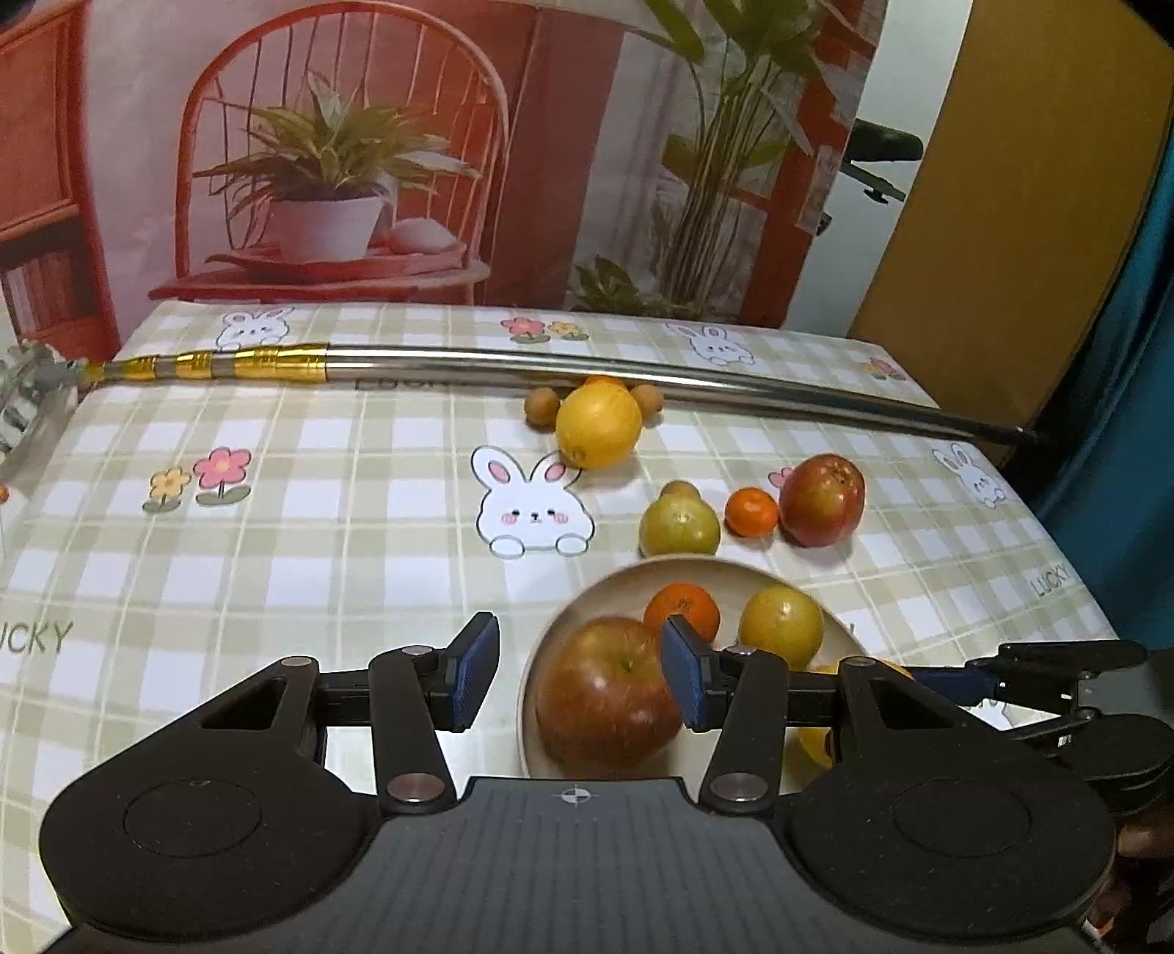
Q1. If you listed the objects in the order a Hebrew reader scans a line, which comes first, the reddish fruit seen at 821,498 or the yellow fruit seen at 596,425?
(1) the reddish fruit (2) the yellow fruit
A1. (1) the reddish fruit

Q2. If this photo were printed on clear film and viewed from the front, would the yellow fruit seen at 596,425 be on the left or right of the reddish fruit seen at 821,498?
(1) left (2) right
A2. (1) left

